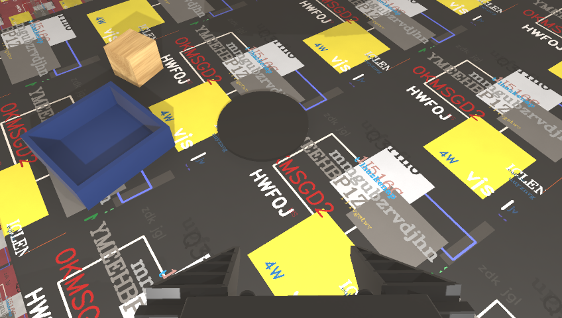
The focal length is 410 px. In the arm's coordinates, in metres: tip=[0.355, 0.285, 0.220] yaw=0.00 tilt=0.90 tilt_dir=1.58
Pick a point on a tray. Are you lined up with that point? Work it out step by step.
Tray: pixel (99, 143)
Spot straight below the gripper: below the picture
Error right in the picture ≈ -0.191 m
Error up in the picture ≈ 0.201 m
Picture right, in the arm's axes = (cos(yaw), sin(yaw)) = (cos(0.00), sin(0.00)) = (1.000, 0.000)
Picture up, in the arm's axes = (-sin(yaw), cos(yaw)) = (0.000, 1.000)
Move = error right × picture right + error up × picture up = -0.191 × (1.000, 0.000) + 0.201 × (0.000, 1.000) = (-0.191, 0.201) m
New position = tip + move = (0.355, 0.285) + (-0.191, 0.201) = (0.164, 0.486) m
Length of the move = √((-0.191)² + 0.201²) = 0.277 m
Lined up (within 0.02 m)? 0.277 ≥ 0.02, so no
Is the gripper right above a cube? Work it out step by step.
Cube: pixel (134, 57)
Spot straight below the gripper: below the picture
Error right in the picture ≈ -0.162 m
Error up in the picture ≈ 0.294 m
Picture right, in the arm's axes = (cos(yaw), sin(yaw)) = (cos(0.00), sin(0.00)) = (1.000, 0.000)
Picture up, in the arm's axes = (-sin(yaw), cos(yaw)) = (0.000, 1.000)
Move = error right × picture right + error up × picture up = -0.162 × (1.000, 0.000) + 0.294 × (0.000, 1.000) = (-0.162, 0.294) m
New position = tip + move = (0.355, 0.285) + (-0.162, 0.294) = (0.193, 0.579) m
Length of the move = √((-0.162)² + 0.294²) = 0.336 m
Lined up (within 0.02 m)? 0.336 ≥ 0.02, so no
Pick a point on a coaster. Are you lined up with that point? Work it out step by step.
Coaster: pixel (262, 126)
Spot straight below the gripper: below the picture
Error right in the picture ≈ -0.021 m
Error up in the picture ≈ 0.221 m
Picture right, in the arm's axes = (cos(yaw), sin(yaw)) = (cos(0.00), sin(0.00)) = (1.000, 0.000)
Picture up, in the arm's axes = (-sin(yaw), cos(yaw)) = (0.000, 1.000)
Move = error right × picture right + error up × picture up = -0.021 × (1.000, 0.000) + 0.221 × (0.000, 1.000) = (-0.021, 0.221) m
New position = tip + move = (0.355, 0.285) + (-0.021, 0.221) = (0.334, 0.506) m
Length of the move = √((-0.021)² + 0.221²) = 0.222 m
Lined up (within 0.02 m)? 0.222 ≥ 0.02, so no
